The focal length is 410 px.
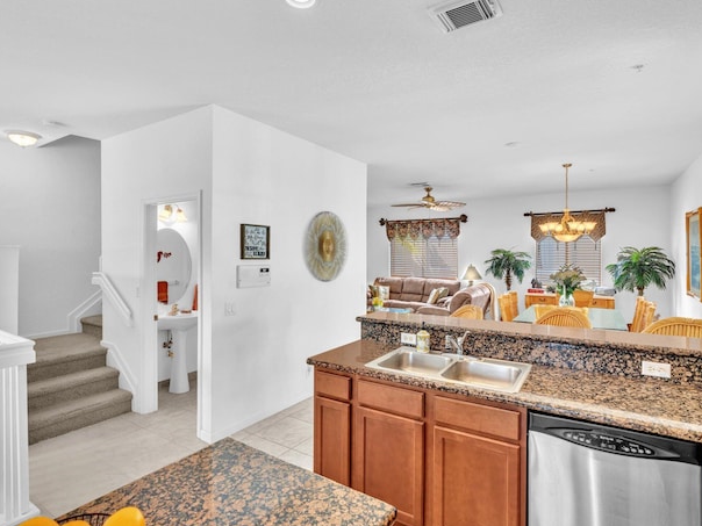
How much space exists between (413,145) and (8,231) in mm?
4390

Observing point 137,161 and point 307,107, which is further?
point 137,161

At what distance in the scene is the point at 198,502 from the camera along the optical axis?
38.7 inches

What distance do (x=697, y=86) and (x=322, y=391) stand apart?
3202 mm

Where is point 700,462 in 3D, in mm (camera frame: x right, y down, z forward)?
(1238, 708, 1462)

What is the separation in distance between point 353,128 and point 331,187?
0.92 meters

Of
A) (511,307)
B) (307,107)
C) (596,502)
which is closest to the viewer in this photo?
(596,502)

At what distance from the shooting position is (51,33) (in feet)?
6.99

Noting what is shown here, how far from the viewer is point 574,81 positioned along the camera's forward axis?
272cm

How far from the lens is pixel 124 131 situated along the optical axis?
3823 millimetres

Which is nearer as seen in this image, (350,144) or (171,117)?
(171,117)

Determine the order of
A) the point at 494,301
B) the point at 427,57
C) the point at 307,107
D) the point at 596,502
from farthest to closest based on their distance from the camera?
the point at 494,301 → the point at 307,107 → the point at 427,57 → the point at 596,502

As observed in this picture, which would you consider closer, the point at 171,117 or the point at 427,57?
the point at 427,57

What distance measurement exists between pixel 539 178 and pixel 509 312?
2.63 meters

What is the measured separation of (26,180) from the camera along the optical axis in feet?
15.0

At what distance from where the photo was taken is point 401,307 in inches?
307

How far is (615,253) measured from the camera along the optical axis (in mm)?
7586

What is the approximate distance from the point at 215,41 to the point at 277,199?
5.43ft

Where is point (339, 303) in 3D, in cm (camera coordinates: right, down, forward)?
(-12, 46, 469)

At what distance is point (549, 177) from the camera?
620cm

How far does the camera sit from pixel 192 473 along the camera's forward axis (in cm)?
112

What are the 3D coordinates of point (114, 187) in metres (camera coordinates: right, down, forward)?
(-2.28, -0.73, 4.02)

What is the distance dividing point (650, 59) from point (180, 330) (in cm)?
443
